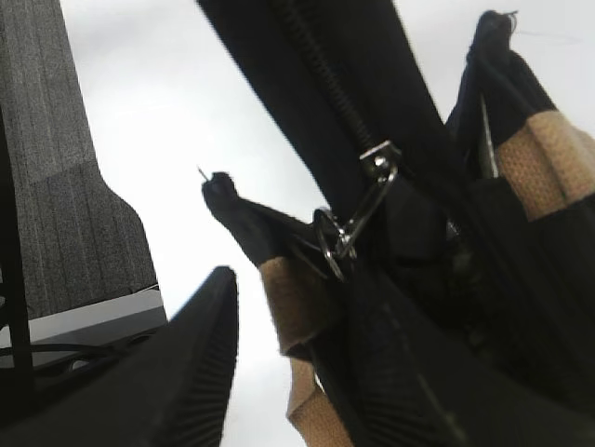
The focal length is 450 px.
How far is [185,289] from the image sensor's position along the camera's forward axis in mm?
350

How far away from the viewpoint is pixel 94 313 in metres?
0.82

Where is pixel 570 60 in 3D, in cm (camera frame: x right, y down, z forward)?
(19.3, -10.4, 32.8)

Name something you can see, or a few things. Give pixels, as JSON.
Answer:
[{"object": "zipper", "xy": [358, 204]}]

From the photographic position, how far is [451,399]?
6.5 cm

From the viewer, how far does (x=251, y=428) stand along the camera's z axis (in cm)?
31.1

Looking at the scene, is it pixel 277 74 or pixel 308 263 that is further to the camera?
pixel 308 263

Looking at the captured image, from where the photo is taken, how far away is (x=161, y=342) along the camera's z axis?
0.08 m

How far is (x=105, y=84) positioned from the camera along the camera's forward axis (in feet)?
1.38

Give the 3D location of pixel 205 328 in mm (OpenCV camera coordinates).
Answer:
(-18, 23, 86)

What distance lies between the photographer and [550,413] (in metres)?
0.06

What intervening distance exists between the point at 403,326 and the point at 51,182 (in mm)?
1445

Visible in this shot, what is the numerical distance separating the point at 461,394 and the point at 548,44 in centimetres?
34.4

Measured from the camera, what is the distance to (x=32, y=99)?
4.661 feet

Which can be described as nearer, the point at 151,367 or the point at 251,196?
the point at 151,367

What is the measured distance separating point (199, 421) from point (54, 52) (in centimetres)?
165.0

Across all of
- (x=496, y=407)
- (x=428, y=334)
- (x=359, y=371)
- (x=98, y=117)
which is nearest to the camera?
(x=496, y=407)

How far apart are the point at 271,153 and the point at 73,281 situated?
108.2 cm
